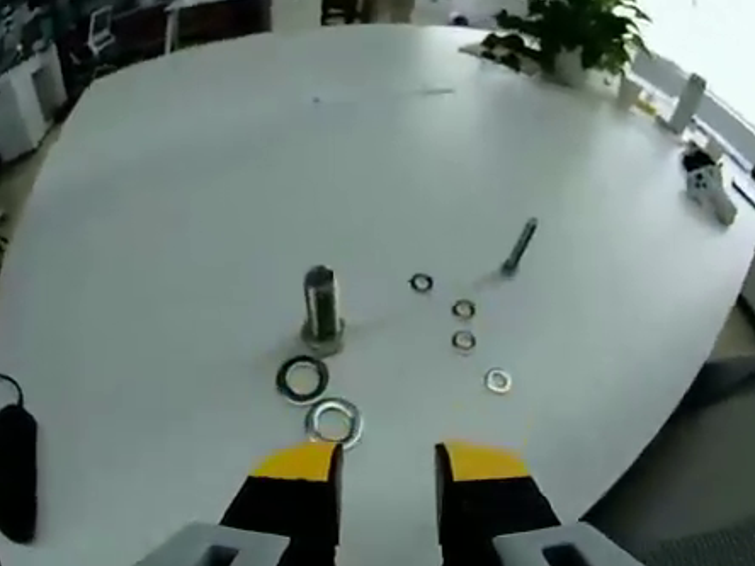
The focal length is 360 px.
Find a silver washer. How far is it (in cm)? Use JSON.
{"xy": [332, 405], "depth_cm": 22.1}
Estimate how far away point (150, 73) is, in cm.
61.4
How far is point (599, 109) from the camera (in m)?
0.679
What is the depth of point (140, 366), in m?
0.218
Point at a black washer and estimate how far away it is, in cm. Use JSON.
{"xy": [295, 362], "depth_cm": 23.7}
